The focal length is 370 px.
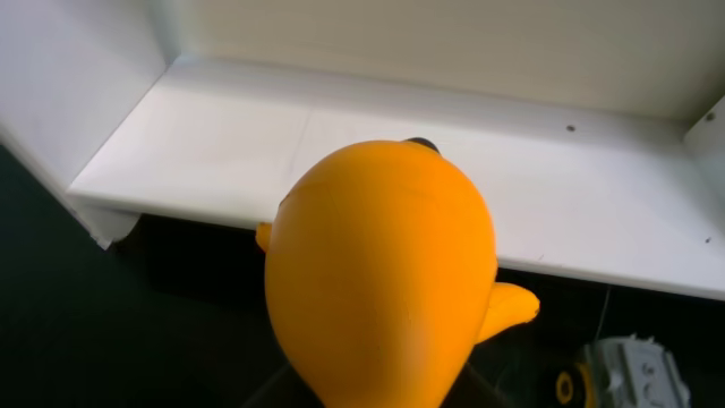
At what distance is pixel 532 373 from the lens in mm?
299

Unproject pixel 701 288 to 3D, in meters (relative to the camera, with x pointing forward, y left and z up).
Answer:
(0.248, -0.236, -0.057)

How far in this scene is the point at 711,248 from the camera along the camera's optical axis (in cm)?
26.8

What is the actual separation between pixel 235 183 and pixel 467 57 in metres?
0.240

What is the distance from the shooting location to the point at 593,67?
332mm

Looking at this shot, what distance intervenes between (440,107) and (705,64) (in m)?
0.225

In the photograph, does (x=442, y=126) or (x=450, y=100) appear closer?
(x=442, y=126)

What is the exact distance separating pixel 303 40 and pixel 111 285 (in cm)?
28.8

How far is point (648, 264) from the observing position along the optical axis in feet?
0.841

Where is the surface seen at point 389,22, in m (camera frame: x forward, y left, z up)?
(0.328, -0.031, 0.164)

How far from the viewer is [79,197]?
27.7 centimetres

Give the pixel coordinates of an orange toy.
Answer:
(380, 272)

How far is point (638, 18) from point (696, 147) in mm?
135

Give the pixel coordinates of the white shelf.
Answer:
(339,147)

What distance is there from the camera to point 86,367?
28.6 cm

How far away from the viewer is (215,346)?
0.301m

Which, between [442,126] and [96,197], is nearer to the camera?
[96,197]

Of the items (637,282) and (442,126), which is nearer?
(637,282)

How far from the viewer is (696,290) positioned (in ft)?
0.817
